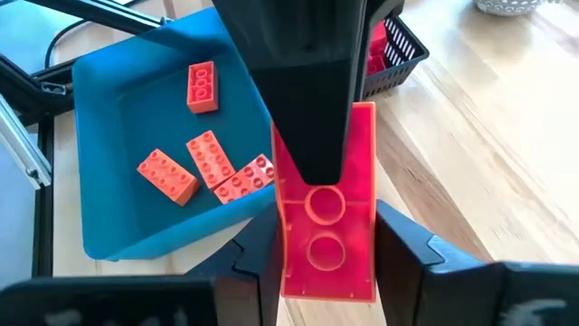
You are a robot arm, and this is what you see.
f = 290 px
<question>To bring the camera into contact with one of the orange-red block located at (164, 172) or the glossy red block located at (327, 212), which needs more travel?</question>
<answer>The orange-red block.</answer>
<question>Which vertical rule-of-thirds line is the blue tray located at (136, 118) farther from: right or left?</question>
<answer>Right.</answer>
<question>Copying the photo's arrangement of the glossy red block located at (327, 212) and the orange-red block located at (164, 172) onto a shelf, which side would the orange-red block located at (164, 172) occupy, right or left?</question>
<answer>Left.</answer>
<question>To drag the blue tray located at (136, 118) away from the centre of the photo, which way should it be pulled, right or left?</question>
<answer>Left.</answer>
